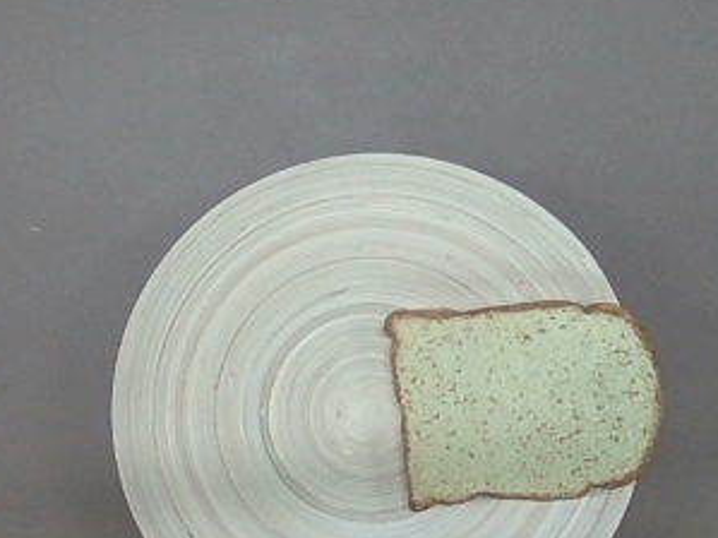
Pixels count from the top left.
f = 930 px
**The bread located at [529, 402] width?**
13.7 cm

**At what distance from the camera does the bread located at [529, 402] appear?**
51.0 cm

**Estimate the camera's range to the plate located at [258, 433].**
55.2 cm

